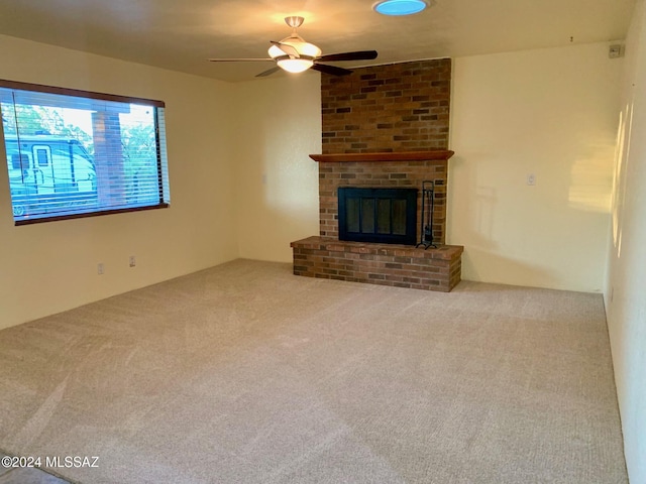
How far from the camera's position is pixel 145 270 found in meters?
5.11

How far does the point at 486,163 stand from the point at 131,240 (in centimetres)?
380

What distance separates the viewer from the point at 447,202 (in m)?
5.11

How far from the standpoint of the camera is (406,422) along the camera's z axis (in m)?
2.38

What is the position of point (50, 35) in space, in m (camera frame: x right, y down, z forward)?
(-2.19, -1.66, 3.76)

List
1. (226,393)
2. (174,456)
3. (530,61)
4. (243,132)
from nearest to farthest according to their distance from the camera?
(174,456), (226,393), (530,61), (243,132)

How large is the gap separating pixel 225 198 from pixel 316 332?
10.3 feet

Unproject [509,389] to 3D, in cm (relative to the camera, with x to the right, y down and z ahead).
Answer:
(107, 85, 270)

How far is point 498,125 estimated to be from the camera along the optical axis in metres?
4.77

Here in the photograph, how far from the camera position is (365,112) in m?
5.30

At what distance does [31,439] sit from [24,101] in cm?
286

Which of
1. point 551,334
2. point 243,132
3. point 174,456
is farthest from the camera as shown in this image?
point 243,132

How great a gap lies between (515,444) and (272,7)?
2950 millimetres

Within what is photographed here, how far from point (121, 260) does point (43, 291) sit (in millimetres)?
836

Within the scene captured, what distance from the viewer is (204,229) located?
5883mm

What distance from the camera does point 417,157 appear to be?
4984 mm

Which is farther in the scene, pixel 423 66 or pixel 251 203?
pixel 251 203

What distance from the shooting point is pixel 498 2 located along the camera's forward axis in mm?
3053

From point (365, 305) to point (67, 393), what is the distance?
2473 mm

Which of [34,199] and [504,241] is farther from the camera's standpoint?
[504,241]

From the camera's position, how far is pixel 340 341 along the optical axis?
11.3 ft

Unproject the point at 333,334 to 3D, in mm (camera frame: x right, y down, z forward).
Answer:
(81, 706, 3574)

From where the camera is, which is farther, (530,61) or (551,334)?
(530,61)
